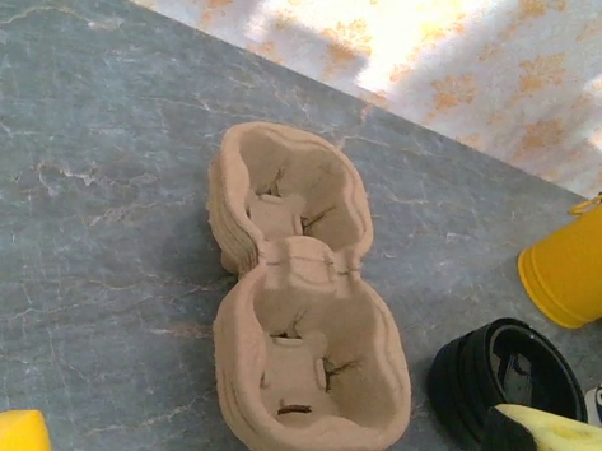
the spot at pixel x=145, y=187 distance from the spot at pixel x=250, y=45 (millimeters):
238
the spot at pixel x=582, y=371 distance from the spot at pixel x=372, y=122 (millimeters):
317
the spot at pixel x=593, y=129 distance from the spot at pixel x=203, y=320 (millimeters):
571
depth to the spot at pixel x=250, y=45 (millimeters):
520
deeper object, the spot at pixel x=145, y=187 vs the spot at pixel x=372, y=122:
spot at pixel x=372, y=122
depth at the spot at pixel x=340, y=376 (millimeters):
299
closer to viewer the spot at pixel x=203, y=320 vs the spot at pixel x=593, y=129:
spot at pixel x=203, y=320
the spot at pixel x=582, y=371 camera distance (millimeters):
490
